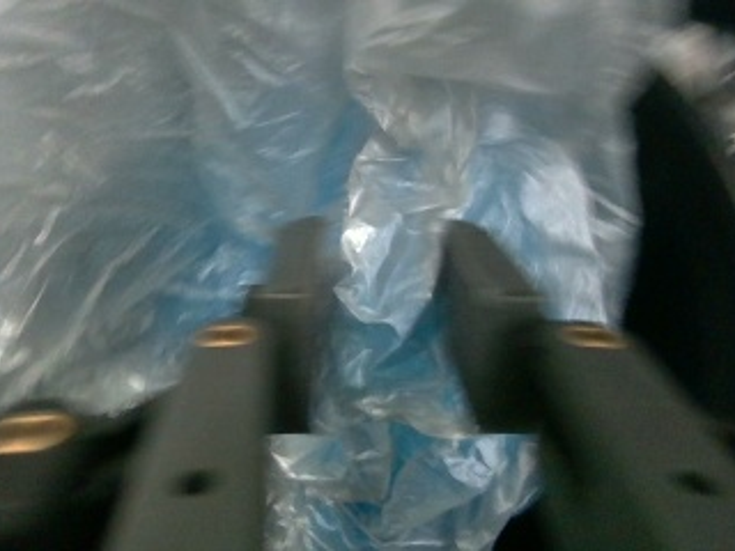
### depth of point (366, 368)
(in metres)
0.111 m

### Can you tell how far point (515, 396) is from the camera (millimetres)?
85 mm

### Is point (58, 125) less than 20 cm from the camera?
yes

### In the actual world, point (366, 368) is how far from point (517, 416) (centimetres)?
3.7 cm

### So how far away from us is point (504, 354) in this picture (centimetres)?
8.4 cm

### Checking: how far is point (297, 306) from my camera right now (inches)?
3.4 in

